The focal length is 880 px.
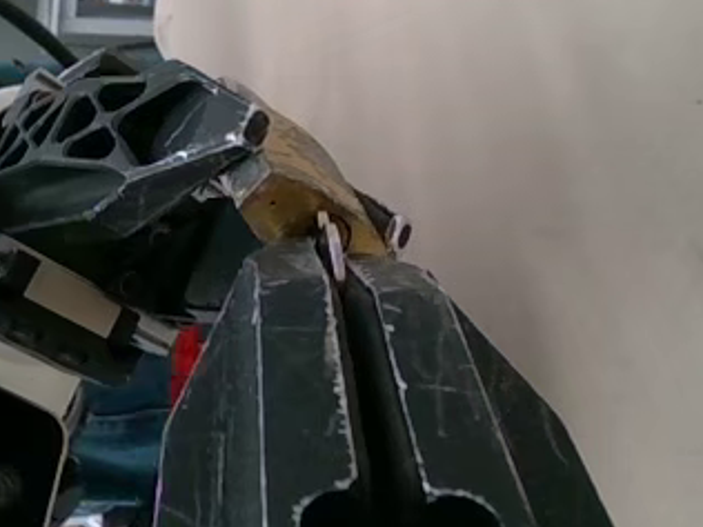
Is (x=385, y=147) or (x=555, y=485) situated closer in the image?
(x=555, y=485)

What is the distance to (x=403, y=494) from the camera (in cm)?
6.3

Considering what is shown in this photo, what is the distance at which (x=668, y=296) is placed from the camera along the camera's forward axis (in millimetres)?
158

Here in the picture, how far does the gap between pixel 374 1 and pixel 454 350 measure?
0.213 metres

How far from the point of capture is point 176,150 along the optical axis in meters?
0.122

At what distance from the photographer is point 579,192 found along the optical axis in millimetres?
180

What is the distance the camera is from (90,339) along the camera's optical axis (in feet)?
0.595

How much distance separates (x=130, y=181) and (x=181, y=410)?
6.2 centimetres

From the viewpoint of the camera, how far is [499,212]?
0.674 ft

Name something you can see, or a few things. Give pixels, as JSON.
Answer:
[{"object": "key", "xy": [328, 241]}]

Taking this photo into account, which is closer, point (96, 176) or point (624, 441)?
point (96, 176)

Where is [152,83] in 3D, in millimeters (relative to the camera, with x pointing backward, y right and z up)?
(-135, -31, 28)

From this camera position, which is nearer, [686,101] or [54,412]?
[686,101]

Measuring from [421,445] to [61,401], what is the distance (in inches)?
5.58

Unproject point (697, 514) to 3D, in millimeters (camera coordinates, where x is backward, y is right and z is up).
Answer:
(-153, 57, -42)

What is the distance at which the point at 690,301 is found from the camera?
154 millimetres

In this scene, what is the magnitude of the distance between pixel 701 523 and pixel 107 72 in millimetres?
128

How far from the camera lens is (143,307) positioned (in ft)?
0.608
